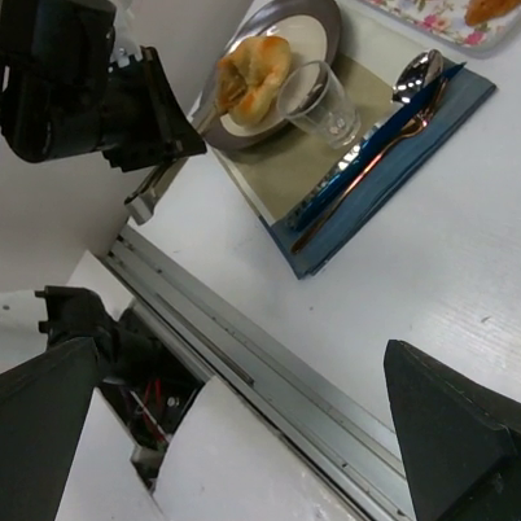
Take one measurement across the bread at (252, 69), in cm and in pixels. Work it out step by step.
Real size ≈ 9.9 cm
Opposite edges: (229, 113), (270, 37)
Size in pixels = √((270 − 229)² + (113 − 37)²) = 86 px
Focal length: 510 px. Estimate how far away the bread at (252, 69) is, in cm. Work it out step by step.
Distance = focal length × real size / size in pixels = 510 × 9.9 / 86 = 58.7 cm
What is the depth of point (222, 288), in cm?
58.0
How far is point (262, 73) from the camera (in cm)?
59.1
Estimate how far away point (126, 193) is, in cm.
81.1
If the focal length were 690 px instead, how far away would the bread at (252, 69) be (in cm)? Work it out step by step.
Distance = focal length × real size / size in pixels = 690 × 9.9 / 86 = 79.4 cm
